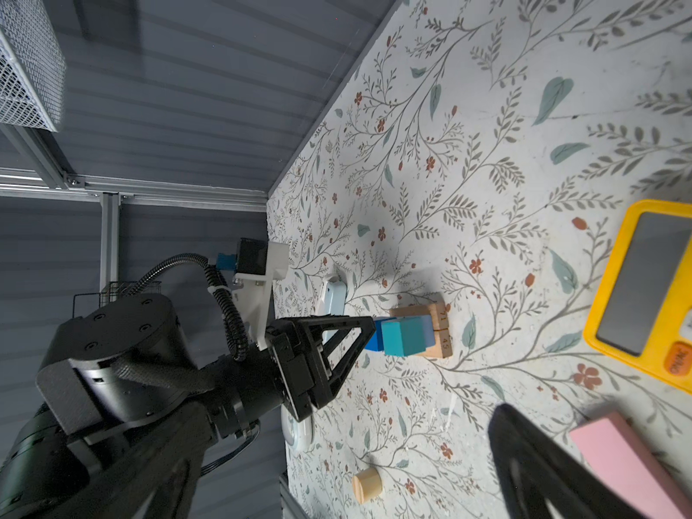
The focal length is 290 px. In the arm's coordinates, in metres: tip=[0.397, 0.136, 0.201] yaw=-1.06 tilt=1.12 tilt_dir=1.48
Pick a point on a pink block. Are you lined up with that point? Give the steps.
Pink block: at (619, 456)
Where the gripper would land if lowered vertically: (592, 343)
Error right in the image ≈ 0.015 m
Error up in the image ≈ -0.057 m
Image right, in the arm's axes = (cos(yaw), sin(yaw)) = (cos(-1.06), sin(-1.06)) = (0.489, -0.872)
Image up, in the arm's axes = (-sin(yaw), cos(yaw)) = (0.872, 0.489)
Move = error right · image right + error up · image up = 0.015 · (0.489, -0.872) + (-0.057) · (0.872, 0.489) = (-0.042, -0.041) m
Goal = tip + move = (0.397, 0.136) + (-0.042, -0.041) = (0.355, 0.095) m
Distance to move = √((-0.042)² + (-0.041)²) = 0.059 m
Lined up (within 0.02 m)? 0.059 ≥ 0.02, so no
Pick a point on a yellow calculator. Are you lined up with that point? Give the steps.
Yellow calculator: at (685, 307)
Where the gripper would land if lowered vertically: (592, 343)
Error right in the image ≈ 0.047 m
Error up in the image ≈ 0.028 m
Image right, in the arm's axes = (cos(yaw), sin(yaw)) = (cos(-1.06), sin(-1.06)) = (0.489, -0.872)
Image up, in the arm's axes = (-sin(yaw), cos(yaw)) = (0.872, 0.489)
Move = error right · image right + error up · image up = 0.047 · (0.489, -0.872) + 0.028 · (0.872, 0.489) = (0.047, -0.027) m
Goal = tip + move = (0.397, 0.136) + (0.047, -0.027) = (0.444, 0.109) m
Distance to move = √(0.047² + (-0.027)²) = 0.054 m
Lined up (within 0.02 m)? 0.054 ≥ 0.02, so no
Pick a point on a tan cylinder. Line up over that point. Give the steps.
Tan cylinder: at (365, 480)
Where the gripper would land if lowered vertically: (592, 343)
Error right in the image ≈ -0.253 m
Error up in the image ≈ -0.215 m
Image right, in the arm's axes = (cos(yaw), sin(yaw)) = (cos(-1.06), sin(-1.06)) = (0.489, -0.872)
Image up, in the arm's axes = (-sin(yaw), cos(yaw)) = (0.872, 0.489)
Move = error right · image right + error up · image up = -0.253 · (0.489, -0.872) + (-0.215) · (0.872, 0.489) = (-0.311, 0.115) m
Goal = tip + move = (0.397, 0.136) + (-0.311, 0.115) = (0.086, 0.251) m
Distance to move = √((-0.311)² + 0.115²) = 0.332 m
Already lined up (within 0.02 m)? 0.332 ≥ 0.02, so no
